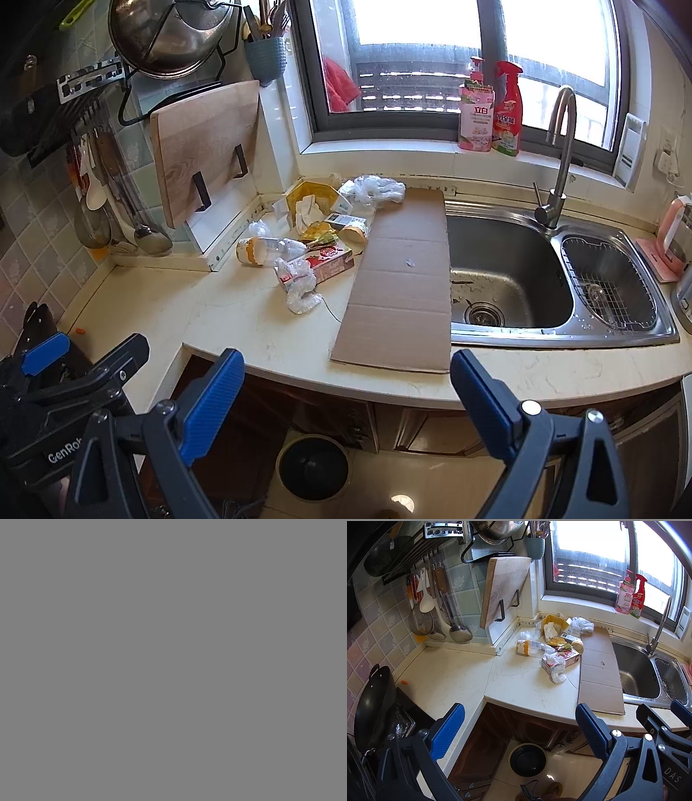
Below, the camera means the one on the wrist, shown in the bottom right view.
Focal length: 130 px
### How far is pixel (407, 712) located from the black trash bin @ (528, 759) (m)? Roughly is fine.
0.85 m.

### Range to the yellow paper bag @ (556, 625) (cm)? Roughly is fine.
59 cm.

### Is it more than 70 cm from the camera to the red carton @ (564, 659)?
No.

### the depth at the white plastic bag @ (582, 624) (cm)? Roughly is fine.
55 cm.

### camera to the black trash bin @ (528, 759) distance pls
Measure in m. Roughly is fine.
0.82 m.

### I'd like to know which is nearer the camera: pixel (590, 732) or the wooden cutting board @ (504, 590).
Pixel (590, 732).

